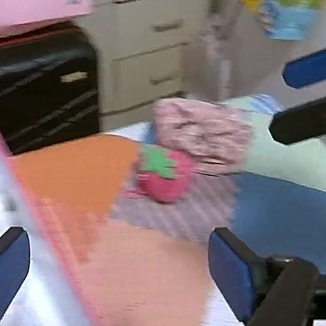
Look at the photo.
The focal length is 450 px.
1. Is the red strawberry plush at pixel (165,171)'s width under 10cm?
Yes.
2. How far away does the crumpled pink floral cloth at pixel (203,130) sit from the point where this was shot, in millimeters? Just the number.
491
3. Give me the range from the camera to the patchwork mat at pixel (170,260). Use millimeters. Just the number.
392
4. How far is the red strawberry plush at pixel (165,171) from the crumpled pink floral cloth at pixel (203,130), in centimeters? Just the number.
8.6
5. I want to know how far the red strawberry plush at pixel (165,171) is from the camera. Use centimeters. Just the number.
43.2
